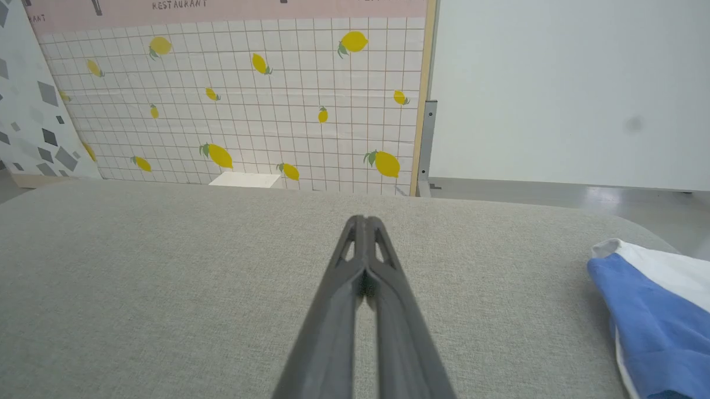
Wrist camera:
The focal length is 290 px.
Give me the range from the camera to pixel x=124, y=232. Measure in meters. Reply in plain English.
The z-distance from the camera to pixel x=124, y=232 is 0.363m.
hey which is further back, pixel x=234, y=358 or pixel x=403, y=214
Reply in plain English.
Depth comparison of pixel x=234, y=358 and pixel x=403, y=214: the farther is pixel x=403, y=214.
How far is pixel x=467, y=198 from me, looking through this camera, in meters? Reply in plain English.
Pixel x=467, y=198 sits 1.157m from the camera.
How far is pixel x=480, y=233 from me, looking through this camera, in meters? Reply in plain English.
Relative to the camera, pixel x=480, y=233 sits at a depth of 0.355m.
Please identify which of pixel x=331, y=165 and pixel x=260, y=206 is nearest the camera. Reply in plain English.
In the depth comparison of pixel x=331, y=165 and pixel x=260, y=206, the closer one is pixel x=260, y=206.
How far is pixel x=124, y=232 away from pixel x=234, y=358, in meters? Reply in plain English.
Pixel x=124, y=232 and pixel x=234, y=358 sit about 0.263m from each other.
